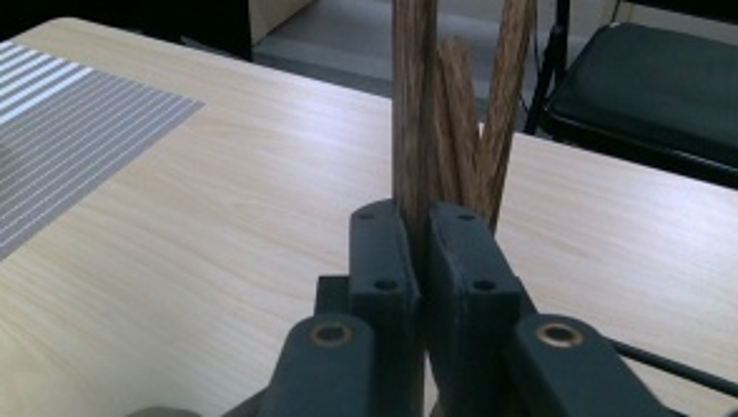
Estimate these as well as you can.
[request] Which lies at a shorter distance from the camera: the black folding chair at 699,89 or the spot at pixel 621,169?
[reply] the spot at pixel 621,169
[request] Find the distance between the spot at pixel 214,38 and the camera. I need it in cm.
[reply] 158 centimeters
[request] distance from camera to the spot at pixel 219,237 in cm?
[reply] 38 centimeters
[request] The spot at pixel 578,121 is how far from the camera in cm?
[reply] 89 centimeters
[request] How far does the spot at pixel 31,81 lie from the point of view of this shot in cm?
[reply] 55 centimeters
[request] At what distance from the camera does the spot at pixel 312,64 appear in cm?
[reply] 187 centimeters
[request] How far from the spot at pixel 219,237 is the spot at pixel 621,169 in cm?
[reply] 31 centimeters
